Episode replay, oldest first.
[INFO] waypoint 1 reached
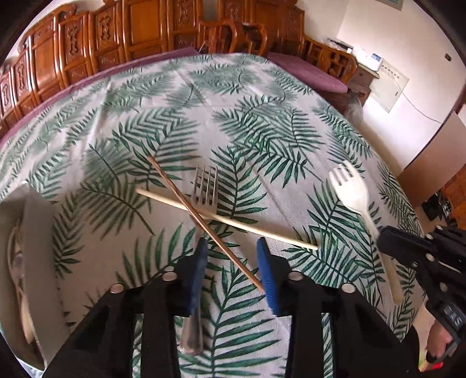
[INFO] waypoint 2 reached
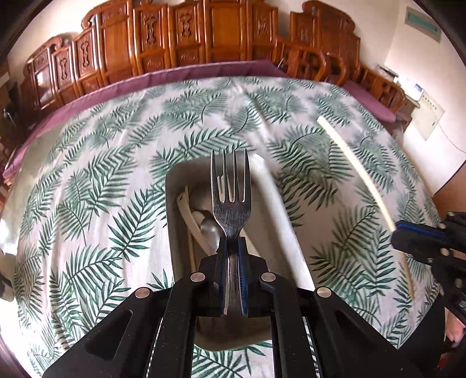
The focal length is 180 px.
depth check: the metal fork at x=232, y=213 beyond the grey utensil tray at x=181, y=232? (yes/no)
No.
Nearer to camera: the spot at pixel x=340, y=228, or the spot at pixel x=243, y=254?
spot at pixel x=243, y=254
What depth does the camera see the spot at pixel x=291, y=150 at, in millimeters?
308
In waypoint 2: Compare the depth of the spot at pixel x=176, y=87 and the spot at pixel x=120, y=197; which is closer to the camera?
spot at pixel x=120, y=197
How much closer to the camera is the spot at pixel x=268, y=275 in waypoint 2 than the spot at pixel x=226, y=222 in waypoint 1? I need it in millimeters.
84
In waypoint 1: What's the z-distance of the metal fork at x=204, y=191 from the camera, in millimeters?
182
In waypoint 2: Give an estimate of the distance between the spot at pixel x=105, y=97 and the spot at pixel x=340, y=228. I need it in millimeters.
1121
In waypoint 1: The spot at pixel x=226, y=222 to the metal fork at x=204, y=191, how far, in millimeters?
40
